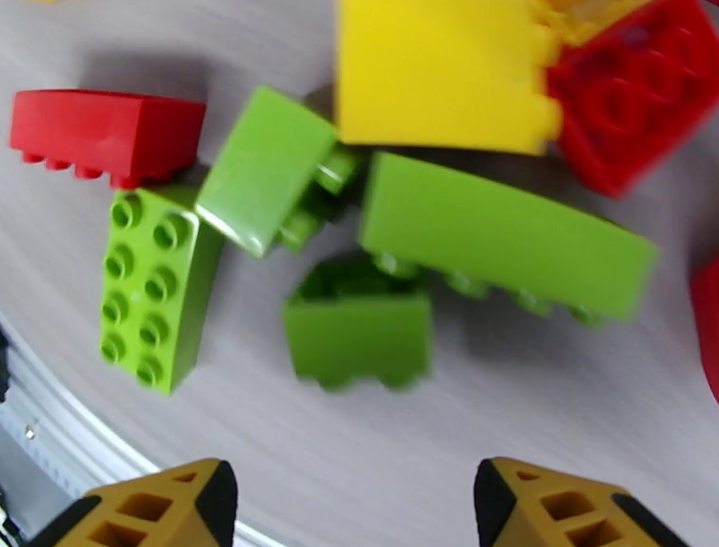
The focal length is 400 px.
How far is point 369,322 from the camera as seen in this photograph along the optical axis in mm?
82

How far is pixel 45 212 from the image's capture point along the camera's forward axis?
0.124 meters

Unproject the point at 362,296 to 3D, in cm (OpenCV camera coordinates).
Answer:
(0.1, 0.5, 8.5)

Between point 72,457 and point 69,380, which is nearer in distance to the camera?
point 69,380

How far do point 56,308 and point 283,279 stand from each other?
0.115 meters

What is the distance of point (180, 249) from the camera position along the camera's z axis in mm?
97

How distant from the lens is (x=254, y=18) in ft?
0.303

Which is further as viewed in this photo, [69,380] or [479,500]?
[69,380]

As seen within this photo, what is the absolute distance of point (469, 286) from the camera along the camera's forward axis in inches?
3.12

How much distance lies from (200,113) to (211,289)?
2.12 inches

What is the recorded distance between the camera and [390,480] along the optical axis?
0.446 ft

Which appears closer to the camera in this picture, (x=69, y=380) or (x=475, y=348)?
(x=475, y=348)

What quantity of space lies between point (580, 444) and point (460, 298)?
0.077 meters

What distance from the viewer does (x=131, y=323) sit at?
10.7 centimetres

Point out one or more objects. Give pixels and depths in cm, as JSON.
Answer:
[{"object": "small lime green brick", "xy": [358, 335], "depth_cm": 8.4}, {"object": "lime green eight-stud brick", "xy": [150, 285], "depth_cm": 10.1}, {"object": "long red brick", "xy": [103, 137], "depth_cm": 7.8}]

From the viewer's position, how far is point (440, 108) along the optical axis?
0.066m

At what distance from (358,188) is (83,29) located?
12.5 centimetres

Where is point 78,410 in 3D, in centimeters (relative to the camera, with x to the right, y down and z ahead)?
(-14.6, 6.9, 15.8)
